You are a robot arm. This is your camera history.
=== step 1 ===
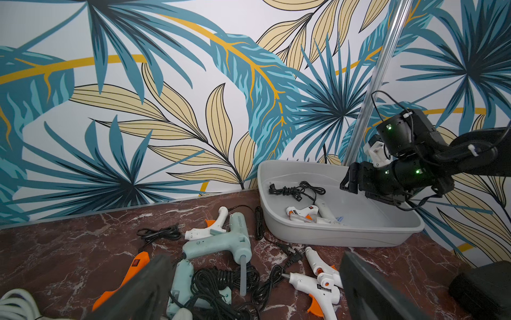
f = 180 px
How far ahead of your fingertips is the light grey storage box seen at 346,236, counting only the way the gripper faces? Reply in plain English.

26.2 centimeters more.

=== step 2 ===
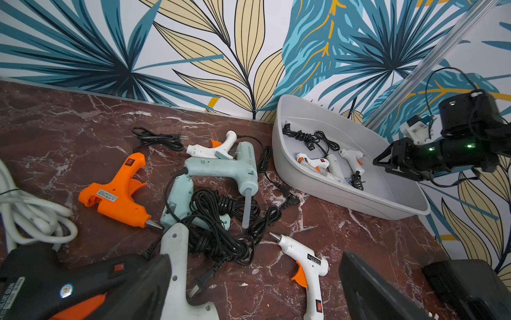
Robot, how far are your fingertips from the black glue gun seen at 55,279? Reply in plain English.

Estimated at 24.8 centimeters.

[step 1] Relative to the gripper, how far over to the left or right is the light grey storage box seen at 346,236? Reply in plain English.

Maybe 23.2 centimeters right.

